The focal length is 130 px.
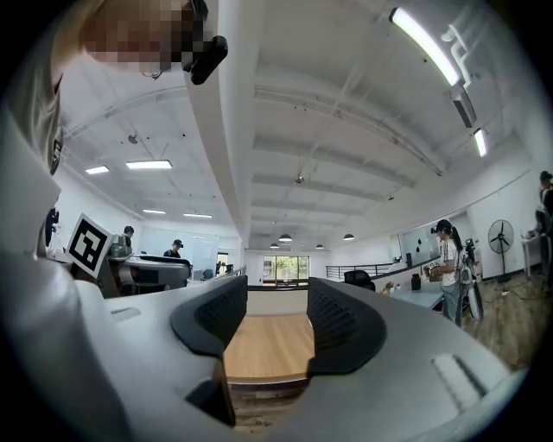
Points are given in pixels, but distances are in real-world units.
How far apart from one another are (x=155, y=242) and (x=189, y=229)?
176.5cm

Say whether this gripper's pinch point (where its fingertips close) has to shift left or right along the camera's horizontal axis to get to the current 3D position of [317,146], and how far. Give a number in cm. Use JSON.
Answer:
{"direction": "right", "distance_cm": 92.3}

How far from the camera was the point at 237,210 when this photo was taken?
2.34 metres

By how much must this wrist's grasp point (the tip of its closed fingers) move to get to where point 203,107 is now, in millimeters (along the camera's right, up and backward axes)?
(-484, 785, -563)

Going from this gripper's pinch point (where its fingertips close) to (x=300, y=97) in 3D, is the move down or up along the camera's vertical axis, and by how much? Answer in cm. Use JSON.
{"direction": "up", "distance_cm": 176.8}

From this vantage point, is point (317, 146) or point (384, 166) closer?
point (317, 146)

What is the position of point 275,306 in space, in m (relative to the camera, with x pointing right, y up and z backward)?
(-0.004, -0.909, -1.141)

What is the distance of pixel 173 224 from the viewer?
17.124 ft

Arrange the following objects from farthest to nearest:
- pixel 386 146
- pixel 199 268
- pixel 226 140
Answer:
pixel 199 268
pixel 386 146
pixel 226 140

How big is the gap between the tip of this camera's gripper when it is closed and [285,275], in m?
7.47

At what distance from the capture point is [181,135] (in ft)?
7.48

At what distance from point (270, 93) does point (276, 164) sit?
6.420 ft

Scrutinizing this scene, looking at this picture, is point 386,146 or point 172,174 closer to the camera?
point 386,146

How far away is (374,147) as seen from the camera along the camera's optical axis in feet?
8.13

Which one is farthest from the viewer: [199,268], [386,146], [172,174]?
[199,268]

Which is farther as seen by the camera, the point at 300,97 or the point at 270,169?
the point at 270,169

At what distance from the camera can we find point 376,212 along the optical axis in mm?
5214

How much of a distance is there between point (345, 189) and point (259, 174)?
3.15 m

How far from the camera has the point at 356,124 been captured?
5.843ft

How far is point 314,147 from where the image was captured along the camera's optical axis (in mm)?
2655

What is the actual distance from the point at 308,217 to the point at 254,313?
591.2 centimetres

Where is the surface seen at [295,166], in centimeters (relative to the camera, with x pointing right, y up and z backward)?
(54.2, 135.5, -348.2)

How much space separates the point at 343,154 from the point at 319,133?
934 mm

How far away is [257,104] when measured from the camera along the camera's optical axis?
183.2cm

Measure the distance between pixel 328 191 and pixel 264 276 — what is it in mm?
5370

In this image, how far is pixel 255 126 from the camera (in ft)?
7.52

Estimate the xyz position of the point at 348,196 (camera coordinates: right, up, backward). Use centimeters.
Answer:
(278.6, 70.2, -457.2)
